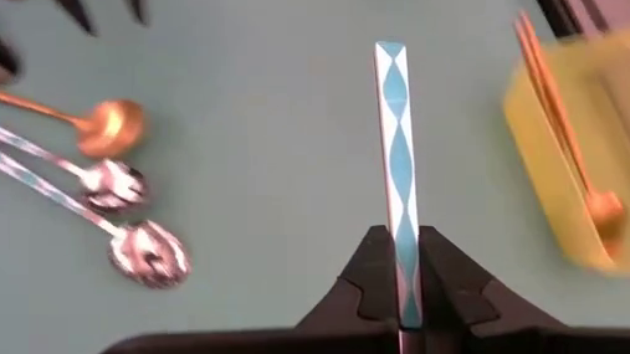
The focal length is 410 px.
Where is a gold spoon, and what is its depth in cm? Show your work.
Position in the image: (605, 206)
Edges: (518, 23), (621, 241)
Size in pixels = sqrt((621 - 518)^2 + (241 - 23)^2) = 241 px
Actual size: about 19.9 cm
Depth = focal length * actual size / size in pixels = 410 * 19.9 / 241 = 33.9 cm
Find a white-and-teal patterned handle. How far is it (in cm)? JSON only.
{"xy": [398, 179], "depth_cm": 10.5}
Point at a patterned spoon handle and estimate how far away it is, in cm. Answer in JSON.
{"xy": [0, 159], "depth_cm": 27.5}
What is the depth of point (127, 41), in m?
0.32
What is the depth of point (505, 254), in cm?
33.8
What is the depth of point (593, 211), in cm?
32.9
